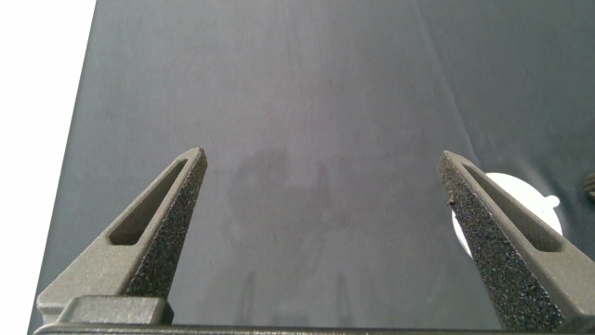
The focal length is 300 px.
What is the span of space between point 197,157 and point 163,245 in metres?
0.039

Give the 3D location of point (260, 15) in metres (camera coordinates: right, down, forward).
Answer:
(-0.066, -0.275, 0.545)

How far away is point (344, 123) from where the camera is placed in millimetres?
457

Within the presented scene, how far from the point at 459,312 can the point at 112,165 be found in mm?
484

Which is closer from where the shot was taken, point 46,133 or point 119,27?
point 46,133

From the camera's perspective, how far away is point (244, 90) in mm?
476

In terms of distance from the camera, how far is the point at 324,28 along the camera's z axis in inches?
21.16

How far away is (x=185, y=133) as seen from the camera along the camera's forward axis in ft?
1.445

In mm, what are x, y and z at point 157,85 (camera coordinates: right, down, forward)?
(-220, -129, 473)

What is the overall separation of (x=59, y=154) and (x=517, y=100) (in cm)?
70.2

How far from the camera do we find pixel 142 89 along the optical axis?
18.45 inches

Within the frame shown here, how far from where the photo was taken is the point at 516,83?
501mm

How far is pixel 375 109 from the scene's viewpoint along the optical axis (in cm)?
47.0

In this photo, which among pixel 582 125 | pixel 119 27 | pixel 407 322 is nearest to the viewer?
pixel 407 322

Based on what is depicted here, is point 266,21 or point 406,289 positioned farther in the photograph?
point 266,21

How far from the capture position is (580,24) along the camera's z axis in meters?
0.561

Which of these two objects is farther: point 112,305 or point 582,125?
point 582,125

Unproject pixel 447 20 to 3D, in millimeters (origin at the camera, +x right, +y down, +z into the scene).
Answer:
(280, -273, 556)

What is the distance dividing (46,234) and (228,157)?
242 mm

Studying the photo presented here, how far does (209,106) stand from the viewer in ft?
1.513

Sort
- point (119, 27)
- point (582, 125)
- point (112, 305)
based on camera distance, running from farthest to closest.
1. point (119, 27)
2. point (582, 125)
3. point (112, 305)

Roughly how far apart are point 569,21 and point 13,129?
0.956 meters

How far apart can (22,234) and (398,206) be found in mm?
480
